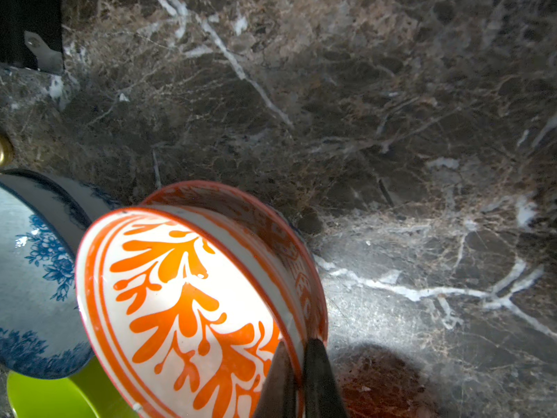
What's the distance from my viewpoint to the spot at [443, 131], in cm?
It's roughly 11.8 cm from the lens.
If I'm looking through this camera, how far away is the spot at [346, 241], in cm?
The camera is 14.6 cm from the spot at [346, 241].
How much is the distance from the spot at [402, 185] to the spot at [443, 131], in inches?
I get 1.3 in.
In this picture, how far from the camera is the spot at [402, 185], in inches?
5.1 in or so.
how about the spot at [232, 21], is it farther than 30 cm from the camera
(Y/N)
N
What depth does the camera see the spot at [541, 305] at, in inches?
About 4.6 in.
